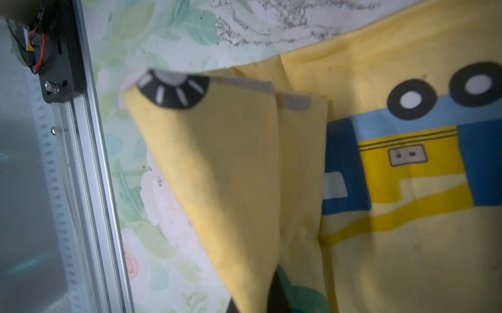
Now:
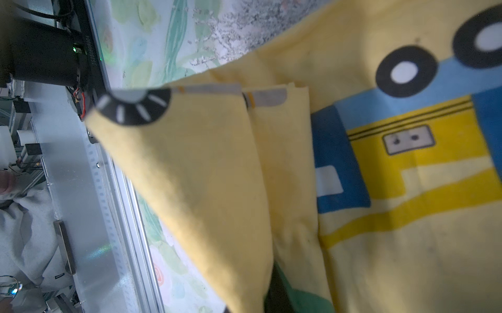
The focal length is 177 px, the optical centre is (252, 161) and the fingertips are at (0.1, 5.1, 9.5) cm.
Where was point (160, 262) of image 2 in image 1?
[136, 248]
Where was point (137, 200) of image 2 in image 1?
[109, 173]
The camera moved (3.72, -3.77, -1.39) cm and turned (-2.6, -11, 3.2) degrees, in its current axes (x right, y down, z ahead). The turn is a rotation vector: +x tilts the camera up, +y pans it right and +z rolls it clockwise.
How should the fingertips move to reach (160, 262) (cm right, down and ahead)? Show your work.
Same point in image 1: (136, 248)
Lens distortion: small, but non-square pixels can throw off triangulation
Estimated depth ≈ 22.8 cm
Right of the camera ≈ -12.0 cm
Down from the camera ≈ 12.3 cm
From the fingertips = (right, down, depth) − fingertips = (-12.0, 12.3, 22.8) − (0.1, 5.1, 9.5) = (-12.1, 7.2, 13.3) cm
Would the fingertips close on that exact spot? no
